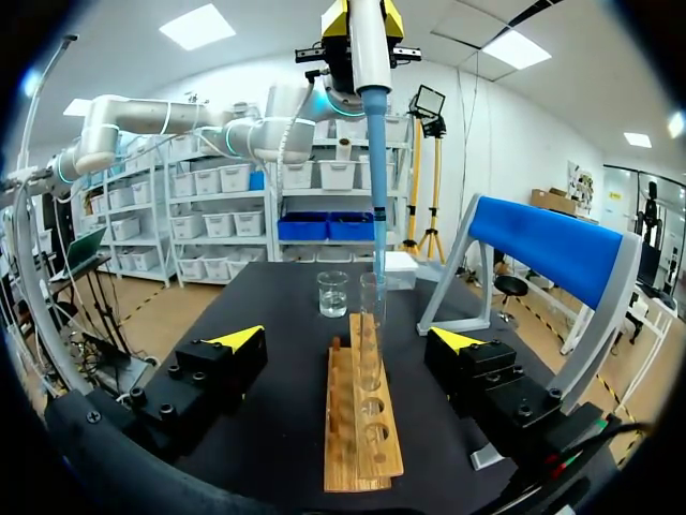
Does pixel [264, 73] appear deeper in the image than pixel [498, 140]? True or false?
False
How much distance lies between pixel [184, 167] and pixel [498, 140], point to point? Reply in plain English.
approx 3.87 meters
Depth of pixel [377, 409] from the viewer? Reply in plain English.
Looks like 0.17 meters.
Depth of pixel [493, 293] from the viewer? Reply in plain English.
Roughly 2.01 meters from the viewpoint.
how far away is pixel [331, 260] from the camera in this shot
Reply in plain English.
2.16 meters.
